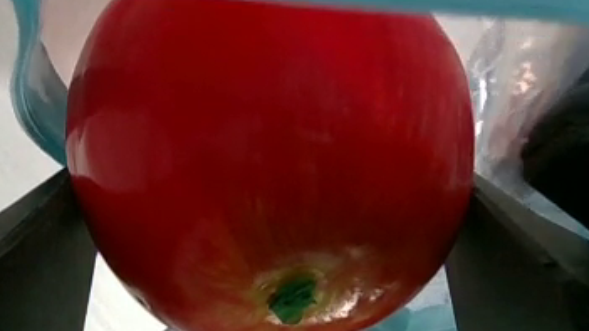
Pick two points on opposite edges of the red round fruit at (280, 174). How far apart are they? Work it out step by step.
Real size: about 7.1 cm
Opposite edges: (68, 148), (469, 198)
Size in pixels = sqrt((469 - 68)^2 + (198 - 148)^2) = 404 px
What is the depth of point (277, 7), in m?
0.10
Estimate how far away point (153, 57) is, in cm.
9.8
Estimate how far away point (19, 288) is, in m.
0.09
